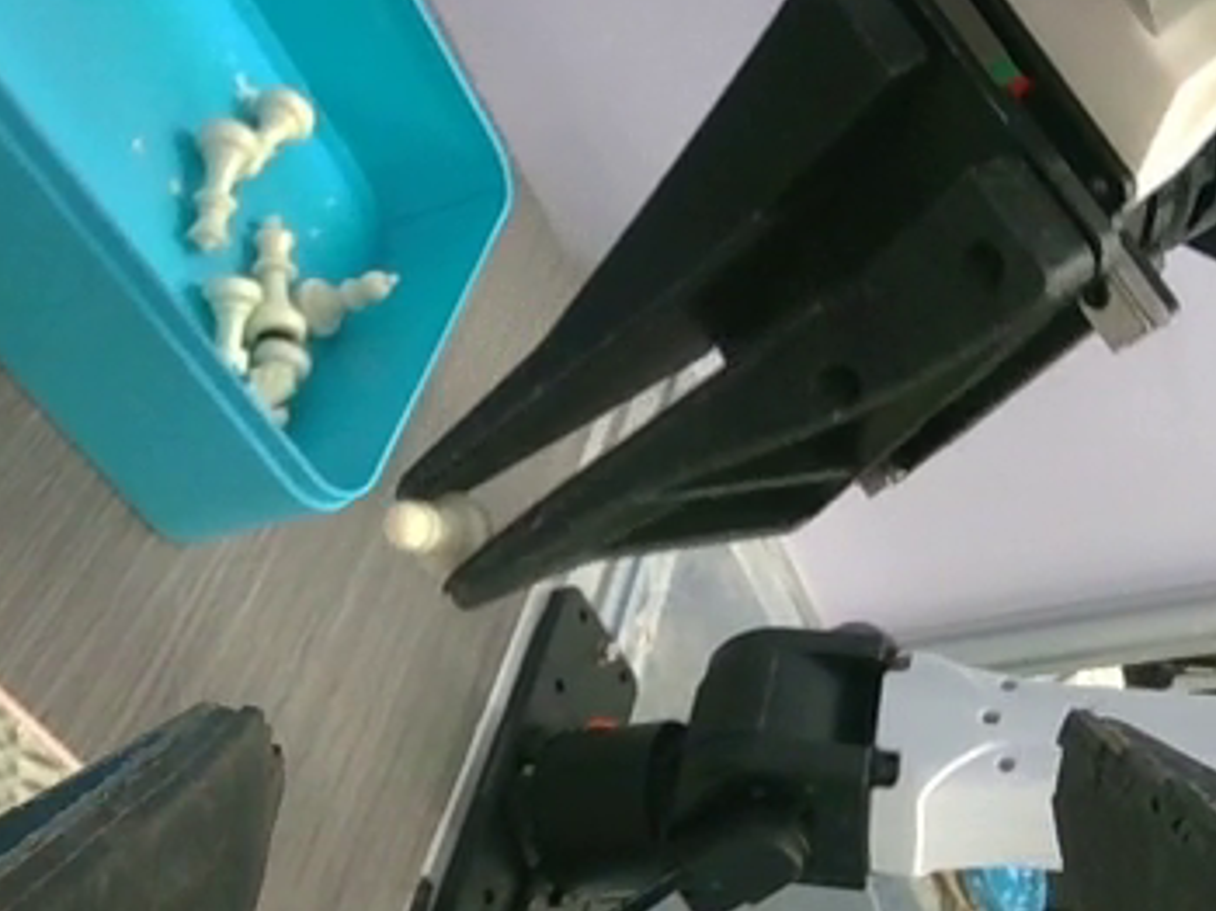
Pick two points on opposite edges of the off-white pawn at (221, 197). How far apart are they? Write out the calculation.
Actual size ~ 4.1 cm
Edges: (216, 246), (230, 118)
Apparent size = sqrt((230 - 216)**2 + (246 - 118)**2) = 129 px
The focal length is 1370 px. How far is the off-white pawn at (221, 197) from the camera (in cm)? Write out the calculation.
Distance from the camera = focal length * actual size / apparent size = 1370 * 4.1 / 129 = 43.5 cm
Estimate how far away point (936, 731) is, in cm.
45.1
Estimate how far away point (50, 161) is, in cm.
30.2
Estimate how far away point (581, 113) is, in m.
0.663
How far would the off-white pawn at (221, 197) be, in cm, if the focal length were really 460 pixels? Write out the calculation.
Distance from the camera = focal length * actual size / apparent size = 460 * 4.1 / 129 = 14.6 cm
